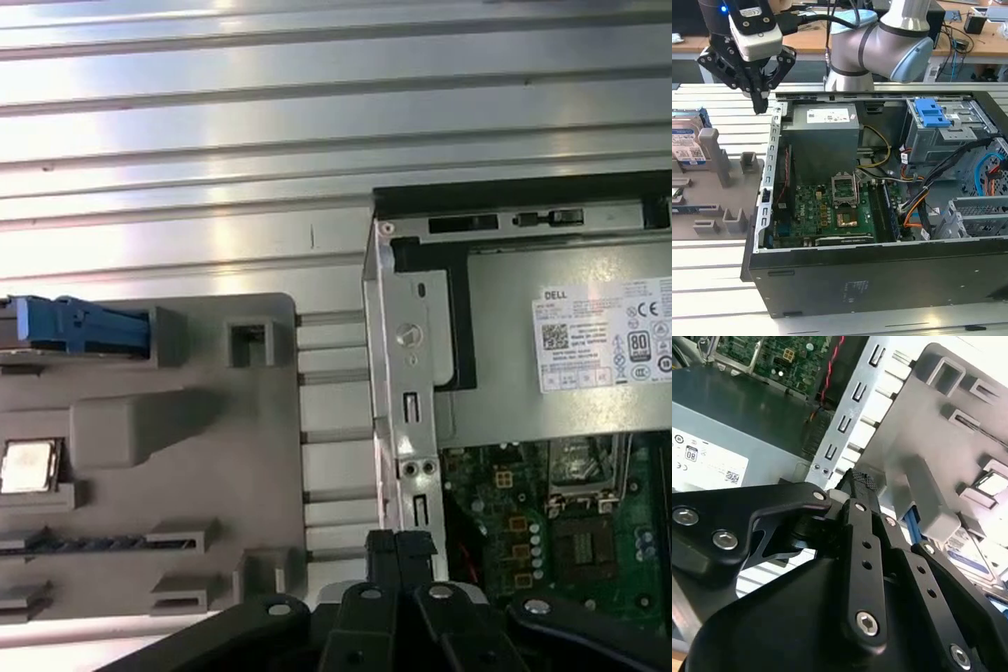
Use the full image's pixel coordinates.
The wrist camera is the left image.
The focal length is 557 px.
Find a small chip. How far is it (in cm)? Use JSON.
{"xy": [30, 467], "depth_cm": 35.3}
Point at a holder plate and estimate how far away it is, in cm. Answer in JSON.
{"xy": [140, 420], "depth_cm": 23.5}
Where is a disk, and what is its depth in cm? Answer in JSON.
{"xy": [37, 325], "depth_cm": 21.3}
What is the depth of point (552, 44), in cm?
38.9
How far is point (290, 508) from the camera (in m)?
0.37
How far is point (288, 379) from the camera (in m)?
0.37
